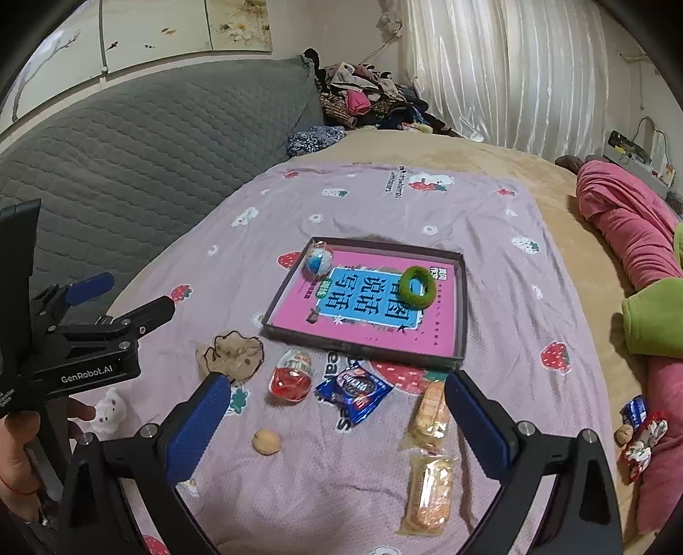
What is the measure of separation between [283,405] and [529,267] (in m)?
0.499

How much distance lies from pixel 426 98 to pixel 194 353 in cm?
237.6

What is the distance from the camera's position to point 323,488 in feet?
0.824

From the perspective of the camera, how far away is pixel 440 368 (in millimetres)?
334

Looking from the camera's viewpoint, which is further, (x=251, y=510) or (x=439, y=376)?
(x=439, y=376)

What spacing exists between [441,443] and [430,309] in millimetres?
212

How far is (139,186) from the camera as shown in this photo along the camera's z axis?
526mm

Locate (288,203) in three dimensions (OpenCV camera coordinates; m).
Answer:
(-0.158, -0.262, 0.704)

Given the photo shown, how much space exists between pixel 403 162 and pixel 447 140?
47.8 cm

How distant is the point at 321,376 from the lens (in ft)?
1.205

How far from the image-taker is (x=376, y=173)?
2.495 ft

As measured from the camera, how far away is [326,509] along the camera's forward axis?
0.231m

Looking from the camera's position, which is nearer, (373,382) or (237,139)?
(373,382)

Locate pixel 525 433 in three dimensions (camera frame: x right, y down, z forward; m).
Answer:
(0.058, 0.044, 0.062)

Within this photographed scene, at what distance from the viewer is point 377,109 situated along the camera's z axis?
1.404 metres

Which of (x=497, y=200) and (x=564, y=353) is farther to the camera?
(x=497, y=200)

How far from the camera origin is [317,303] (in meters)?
0.446
